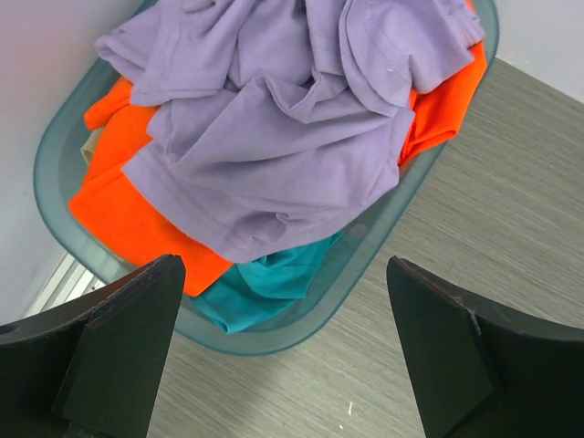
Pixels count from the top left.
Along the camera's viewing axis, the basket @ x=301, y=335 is 0.243 m out.
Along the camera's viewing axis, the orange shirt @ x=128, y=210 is 0.223 m out.
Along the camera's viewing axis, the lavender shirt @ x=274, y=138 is 0.187 m out.
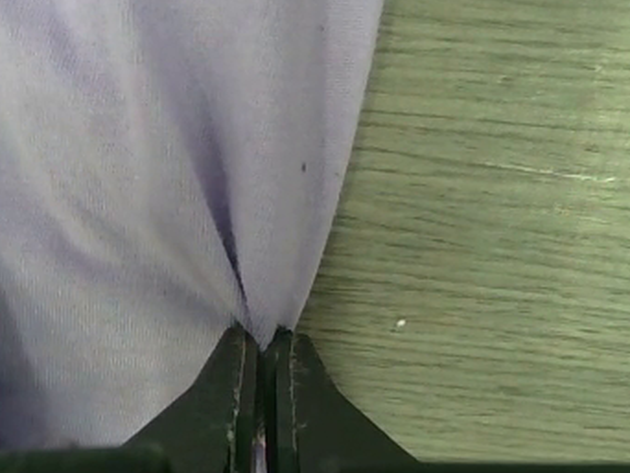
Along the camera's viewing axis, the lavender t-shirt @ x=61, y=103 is 0.130 m out.
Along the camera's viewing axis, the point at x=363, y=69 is 0.129 m out.
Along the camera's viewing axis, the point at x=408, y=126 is 0.137 m out.
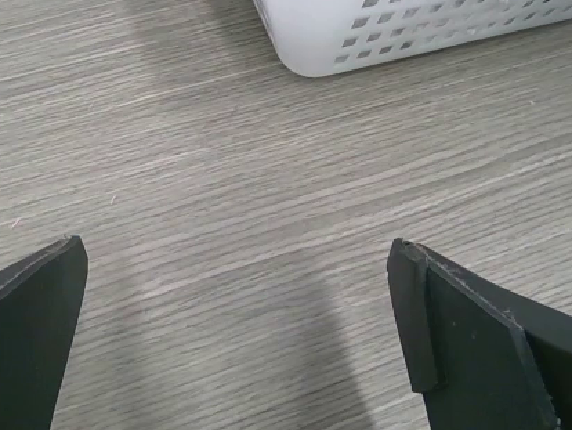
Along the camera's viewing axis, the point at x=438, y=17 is 0.214 m out.
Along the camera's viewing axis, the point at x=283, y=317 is 0.198 m out.
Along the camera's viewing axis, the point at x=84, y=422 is 0.175 m out.
